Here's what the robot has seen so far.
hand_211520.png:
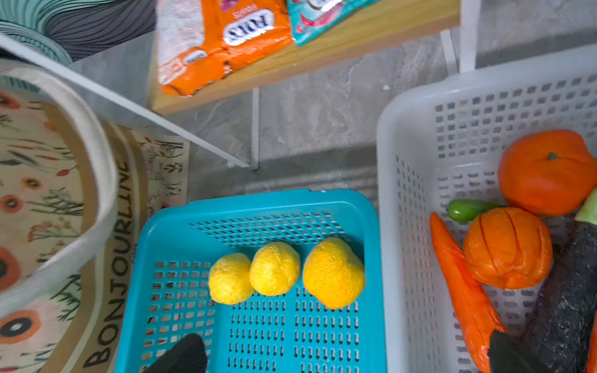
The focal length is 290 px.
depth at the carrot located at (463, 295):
237 mm
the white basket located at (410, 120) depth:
244 mm
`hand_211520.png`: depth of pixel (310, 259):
291 mm
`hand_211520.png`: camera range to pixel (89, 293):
294 mm
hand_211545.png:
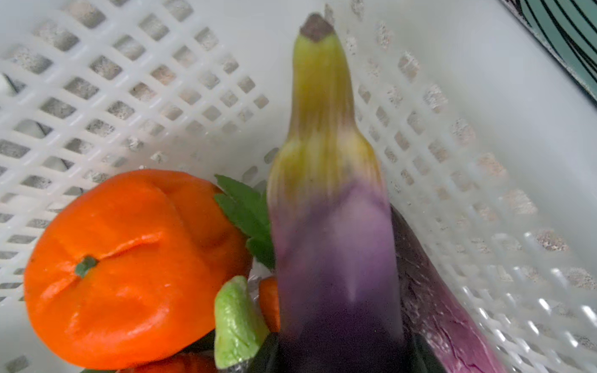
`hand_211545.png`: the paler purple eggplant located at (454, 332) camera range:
104 mm
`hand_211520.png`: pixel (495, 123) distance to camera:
240 mm
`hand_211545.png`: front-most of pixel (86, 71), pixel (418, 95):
pixel (418, 95)
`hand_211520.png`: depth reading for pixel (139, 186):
392 mm
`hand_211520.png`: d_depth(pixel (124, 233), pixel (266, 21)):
124 mm
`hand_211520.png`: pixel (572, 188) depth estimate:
196 mm
